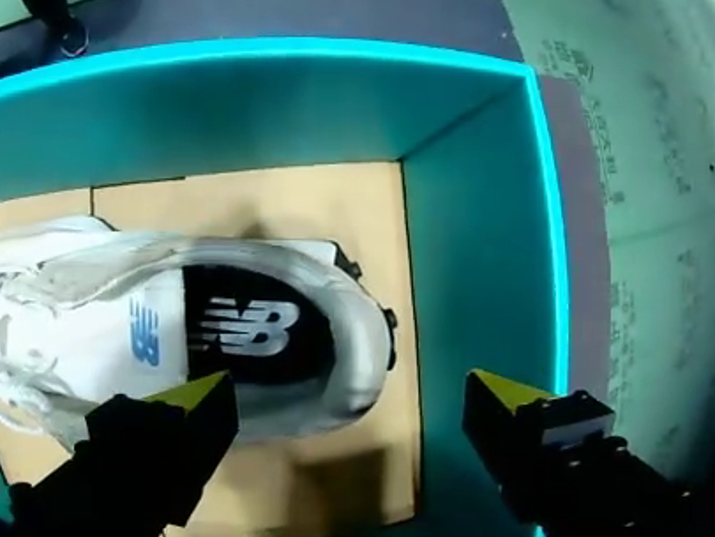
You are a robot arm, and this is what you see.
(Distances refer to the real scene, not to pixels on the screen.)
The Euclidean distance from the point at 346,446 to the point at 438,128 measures 213 mm.
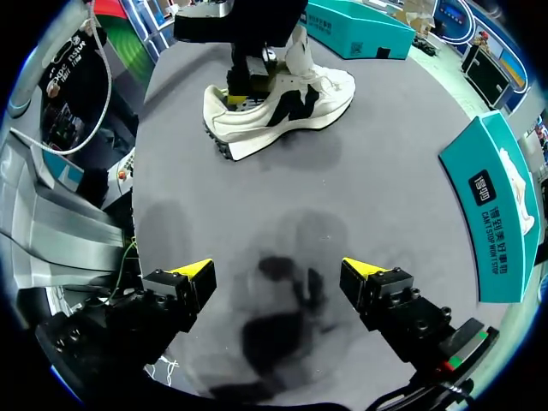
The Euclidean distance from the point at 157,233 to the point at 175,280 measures 260 mm.
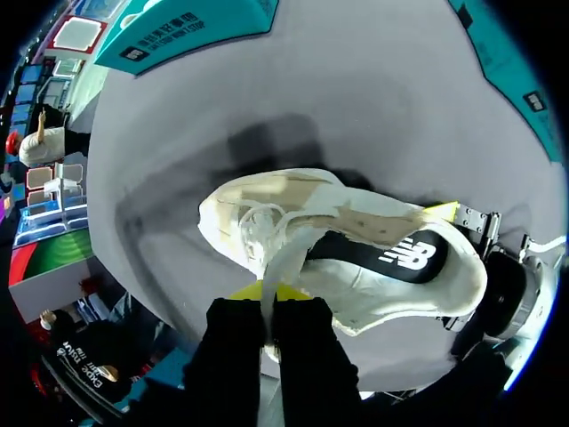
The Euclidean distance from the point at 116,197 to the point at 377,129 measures 538 mm.
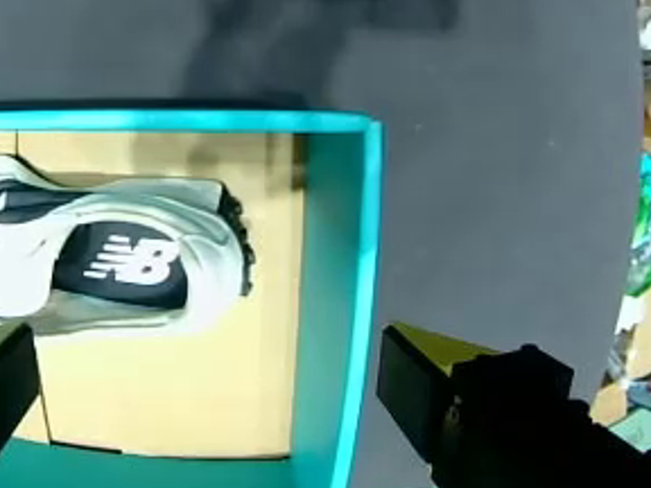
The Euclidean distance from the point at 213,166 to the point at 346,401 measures 183 mm.
